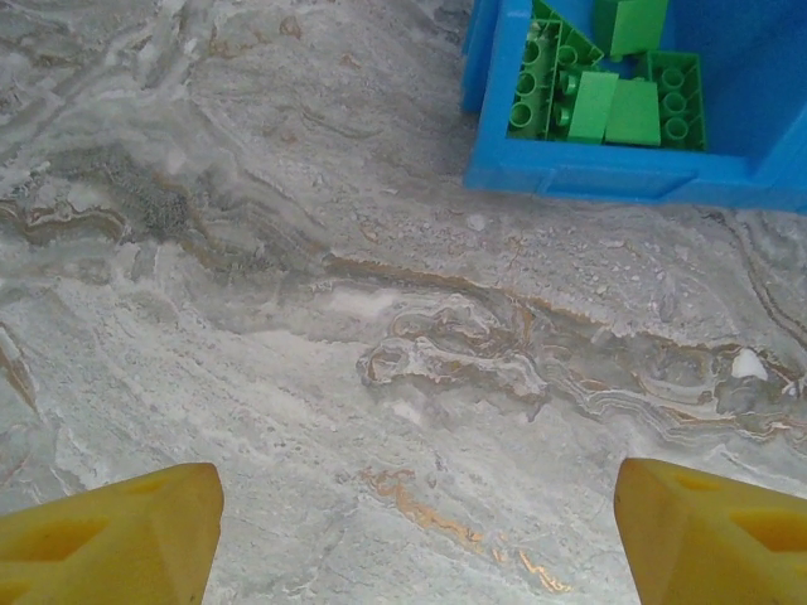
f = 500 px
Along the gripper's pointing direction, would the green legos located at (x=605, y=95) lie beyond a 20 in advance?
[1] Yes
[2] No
2
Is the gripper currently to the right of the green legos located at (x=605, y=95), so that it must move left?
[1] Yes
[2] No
2
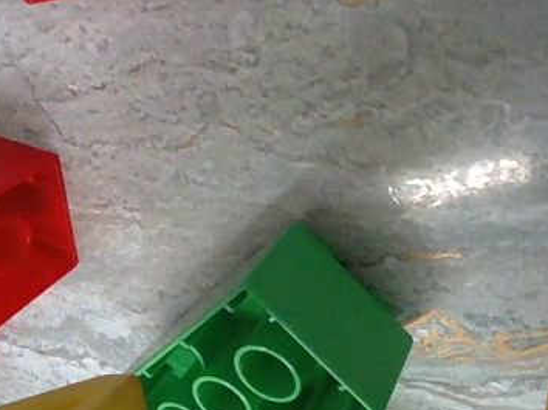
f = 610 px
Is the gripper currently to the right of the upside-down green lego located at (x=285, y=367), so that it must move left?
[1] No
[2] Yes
2
